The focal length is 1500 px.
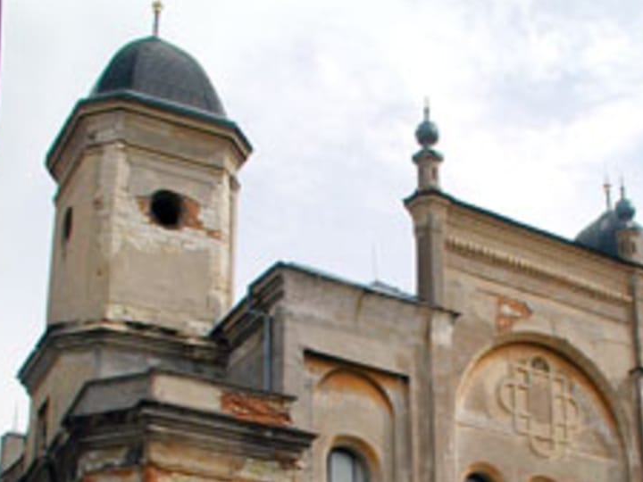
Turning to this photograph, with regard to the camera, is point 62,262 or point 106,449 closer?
point 106,449

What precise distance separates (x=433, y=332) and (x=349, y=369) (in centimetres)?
178

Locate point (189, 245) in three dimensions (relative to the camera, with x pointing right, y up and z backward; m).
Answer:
(-2.29, -0.09, -26.21)

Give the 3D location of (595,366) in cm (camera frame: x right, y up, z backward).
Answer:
(485, -222, -2649)

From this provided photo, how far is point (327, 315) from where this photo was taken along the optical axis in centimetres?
2338

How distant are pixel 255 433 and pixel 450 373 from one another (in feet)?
13.9

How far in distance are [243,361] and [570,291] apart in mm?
6386

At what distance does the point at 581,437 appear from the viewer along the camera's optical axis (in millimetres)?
26015

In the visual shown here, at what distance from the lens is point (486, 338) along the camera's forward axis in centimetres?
2522

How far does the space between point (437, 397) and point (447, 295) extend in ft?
6.42

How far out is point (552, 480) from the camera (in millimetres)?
25204

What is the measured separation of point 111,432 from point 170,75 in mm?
8817

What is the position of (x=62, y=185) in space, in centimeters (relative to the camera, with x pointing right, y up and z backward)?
(-479, 104, -2796)

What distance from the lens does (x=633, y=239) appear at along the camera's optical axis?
2843 centimetres

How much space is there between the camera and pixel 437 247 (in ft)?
82.4

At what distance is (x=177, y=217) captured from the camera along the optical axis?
86.7ft

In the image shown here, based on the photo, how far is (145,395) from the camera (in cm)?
2128

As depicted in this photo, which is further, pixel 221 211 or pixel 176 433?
pixel 221 211

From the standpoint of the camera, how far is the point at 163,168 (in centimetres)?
2649

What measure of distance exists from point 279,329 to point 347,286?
1511 millimetres
